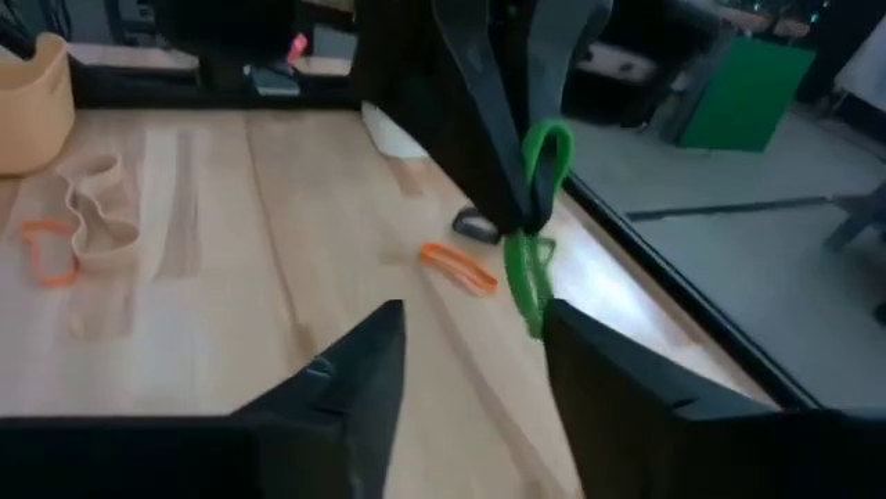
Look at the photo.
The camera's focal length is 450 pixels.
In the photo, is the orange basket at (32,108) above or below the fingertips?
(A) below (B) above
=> (B)
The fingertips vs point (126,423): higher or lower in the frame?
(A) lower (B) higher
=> (B)
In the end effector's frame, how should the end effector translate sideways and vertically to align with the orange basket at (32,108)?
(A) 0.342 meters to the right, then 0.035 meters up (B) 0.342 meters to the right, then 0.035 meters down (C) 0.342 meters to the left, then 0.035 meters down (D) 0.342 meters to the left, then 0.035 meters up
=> (D)
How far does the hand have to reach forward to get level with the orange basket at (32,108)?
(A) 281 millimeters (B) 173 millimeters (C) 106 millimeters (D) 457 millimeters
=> (A)
